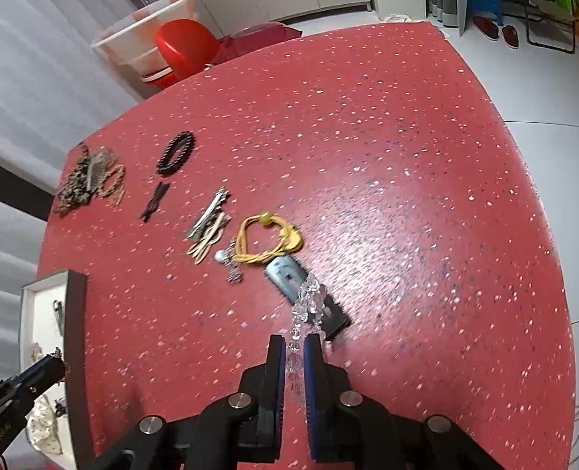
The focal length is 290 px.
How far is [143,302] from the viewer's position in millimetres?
279

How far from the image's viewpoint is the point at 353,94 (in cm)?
29.5

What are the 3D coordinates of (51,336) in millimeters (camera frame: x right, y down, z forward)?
(-377, 143, 317)

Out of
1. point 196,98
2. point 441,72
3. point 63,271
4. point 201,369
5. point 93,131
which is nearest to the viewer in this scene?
point 201,369

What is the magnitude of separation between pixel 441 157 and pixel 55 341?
1.806 ft

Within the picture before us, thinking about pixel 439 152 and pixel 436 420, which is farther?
pixel 439 152

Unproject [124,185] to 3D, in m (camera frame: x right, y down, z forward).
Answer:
(-0.236, -0.079, 0.365)

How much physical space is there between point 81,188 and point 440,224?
0.487 meters

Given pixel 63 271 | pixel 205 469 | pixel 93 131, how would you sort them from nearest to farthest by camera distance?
1. pixel 205 469
2. pixel 63 271
3. pixel 93 131

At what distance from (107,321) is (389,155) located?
36.1 centimetres

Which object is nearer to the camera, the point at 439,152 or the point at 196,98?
the point at 439,152

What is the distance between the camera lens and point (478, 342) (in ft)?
0.570

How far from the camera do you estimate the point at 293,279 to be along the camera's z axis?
229 mm

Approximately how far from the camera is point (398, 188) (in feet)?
0.783

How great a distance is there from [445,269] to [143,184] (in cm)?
36.0

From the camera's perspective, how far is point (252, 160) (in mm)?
298

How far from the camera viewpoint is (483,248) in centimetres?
19.8

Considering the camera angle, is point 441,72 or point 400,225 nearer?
point 400,225

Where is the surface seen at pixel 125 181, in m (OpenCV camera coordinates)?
(-0.237, -0.085, 0.367)

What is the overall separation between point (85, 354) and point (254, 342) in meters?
0.255

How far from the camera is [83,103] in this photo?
714mm

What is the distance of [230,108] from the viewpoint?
0.347 m

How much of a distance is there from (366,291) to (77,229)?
0.440 meters
